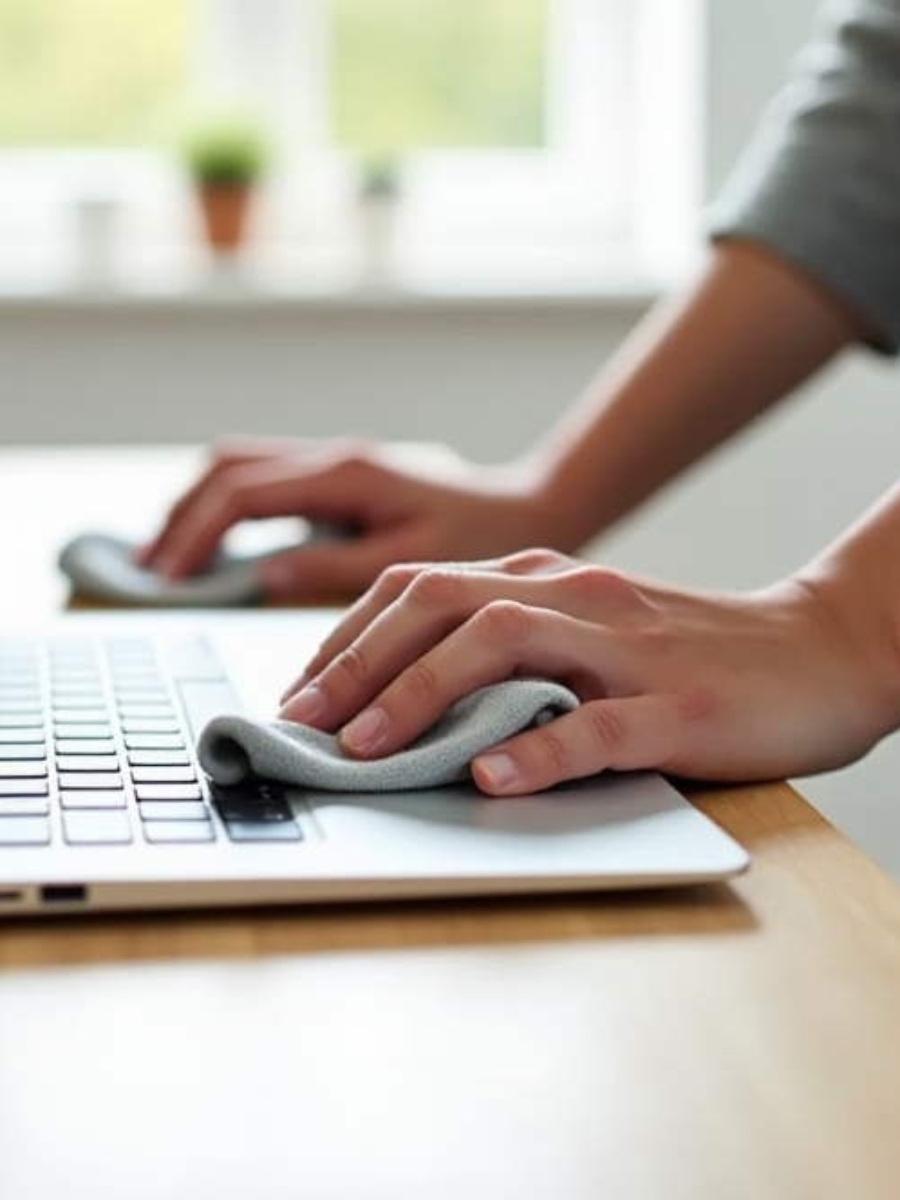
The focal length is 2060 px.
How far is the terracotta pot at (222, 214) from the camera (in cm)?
252.1
